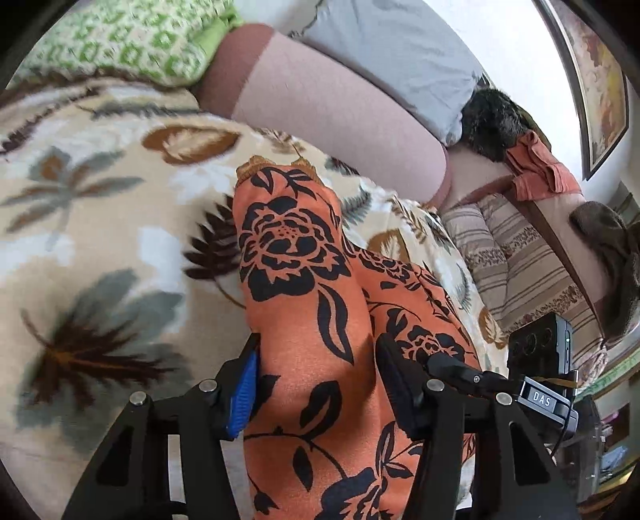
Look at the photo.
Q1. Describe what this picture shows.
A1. Black gripper arms reach toward an orange fabric with black flowers lying on a leaf-print cover, with several cushions and pillows behind it.

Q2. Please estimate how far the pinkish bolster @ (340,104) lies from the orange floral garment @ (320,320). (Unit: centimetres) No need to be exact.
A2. Approximately 53 centimetres

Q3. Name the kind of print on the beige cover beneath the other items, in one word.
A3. leaves

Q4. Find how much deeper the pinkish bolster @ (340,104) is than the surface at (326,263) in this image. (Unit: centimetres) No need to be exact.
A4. Approximately 32 centimetres

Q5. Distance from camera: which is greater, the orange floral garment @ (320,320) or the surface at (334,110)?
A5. The surface at (334,110)

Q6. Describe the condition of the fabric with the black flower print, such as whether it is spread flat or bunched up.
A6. bunched up

